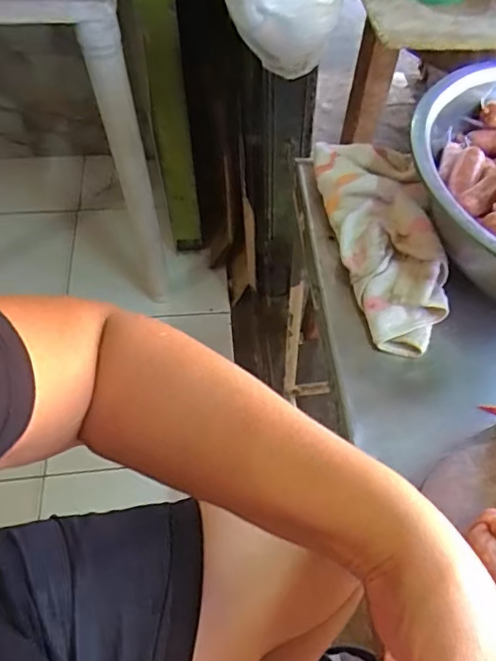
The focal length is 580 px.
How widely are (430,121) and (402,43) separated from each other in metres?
0.12

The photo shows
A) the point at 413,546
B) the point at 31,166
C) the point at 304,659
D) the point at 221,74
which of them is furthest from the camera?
the point at 31,166

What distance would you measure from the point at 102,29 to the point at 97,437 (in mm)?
789

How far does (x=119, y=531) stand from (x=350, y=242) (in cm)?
36.3

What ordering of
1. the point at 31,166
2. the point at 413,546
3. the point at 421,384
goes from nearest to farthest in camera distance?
the point at 413,546, the point at 421,384, the point at 31,166

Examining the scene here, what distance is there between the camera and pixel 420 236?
23.48 inches

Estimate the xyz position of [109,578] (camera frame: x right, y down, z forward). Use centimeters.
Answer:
(-10.4, 19.2, 45.1)

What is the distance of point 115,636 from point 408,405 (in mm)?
317

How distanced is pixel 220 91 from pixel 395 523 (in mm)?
1099

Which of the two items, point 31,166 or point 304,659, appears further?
point 31,166

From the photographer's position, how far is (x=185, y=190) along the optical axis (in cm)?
136.5

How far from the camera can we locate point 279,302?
1439mm

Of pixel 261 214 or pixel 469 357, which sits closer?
pixel 469 357

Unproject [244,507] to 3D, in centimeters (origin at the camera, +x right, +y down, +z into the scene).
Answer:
(-0.1, 9.4, 30.1)

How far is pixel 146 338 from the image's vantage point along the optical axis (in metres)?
0.34

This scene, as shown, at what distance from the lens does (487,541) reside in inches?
13.02

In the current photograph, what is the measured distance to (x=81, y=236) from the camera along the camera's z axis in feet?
5.26

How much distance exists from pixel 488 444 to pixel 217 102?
100.4 centimetres

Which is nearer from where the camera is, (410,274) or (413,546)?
(413,546)

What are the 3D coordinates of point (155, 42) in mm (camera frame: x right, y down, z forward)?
(-169, -549, 1159)

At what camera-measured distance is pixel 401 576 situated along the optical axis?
22.5 cm

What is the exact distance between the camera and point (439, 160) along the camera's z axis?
665mm

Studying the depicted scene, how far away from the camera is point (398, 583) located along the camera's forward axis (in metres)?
0.23
